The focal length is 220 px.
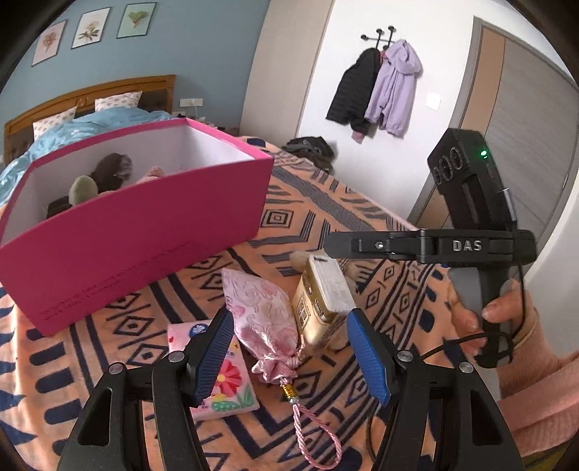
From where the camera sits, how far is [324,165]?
1553mm

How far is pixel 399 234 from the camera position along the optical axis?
0.125 metres

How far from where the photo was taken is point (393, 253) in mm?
128

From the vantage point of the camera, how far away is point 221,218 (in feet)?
0.699

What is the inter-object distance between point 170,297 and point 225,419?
0.120 metres

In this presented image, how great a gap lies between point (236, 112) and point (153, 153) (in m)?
2.225

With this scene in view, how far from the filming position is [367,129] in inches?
49.96

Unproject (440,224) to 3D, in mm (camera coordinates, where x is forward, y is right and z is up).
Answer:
(1223, 976, 209)

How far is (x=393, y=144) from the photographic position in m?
1.231

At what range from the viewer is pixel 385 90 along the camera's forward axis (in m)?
1.000

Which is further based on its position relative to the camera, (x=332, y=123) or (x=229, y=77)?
(x=229, y=77)

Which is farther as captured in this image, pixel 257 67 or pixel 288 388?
pixel 257 67

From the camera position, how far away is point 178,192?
0.155 meters

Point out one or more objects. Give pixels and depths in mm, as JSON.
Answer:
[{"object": "flowered tissue pack", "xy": [232, 388], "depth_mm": 122}, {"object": "gold box", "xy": [318, 301], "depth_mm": 142}, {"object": "patterned blanket", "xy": [362, 217], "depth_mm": 391}, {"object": "pink satin pouch", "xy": [262, 319], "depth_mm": 152}]

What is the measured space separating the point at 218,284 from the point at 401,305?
0.212 meters

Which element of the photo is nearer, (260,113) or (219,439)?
(219,439)

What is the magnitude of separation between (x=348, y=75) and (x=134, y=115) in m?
1.554

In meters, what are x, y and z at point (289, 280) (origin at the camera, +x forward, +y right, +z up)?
(0.240, -0.002, -0.027)
